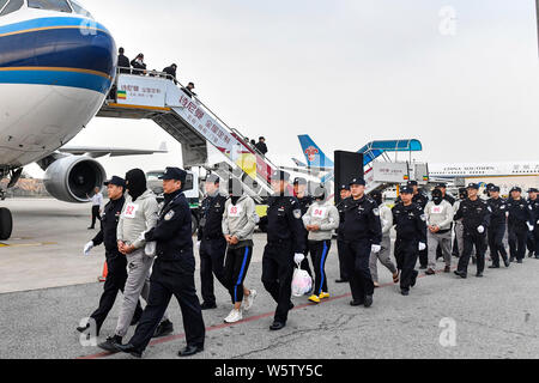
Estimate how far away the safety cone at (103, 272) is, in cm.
689.8
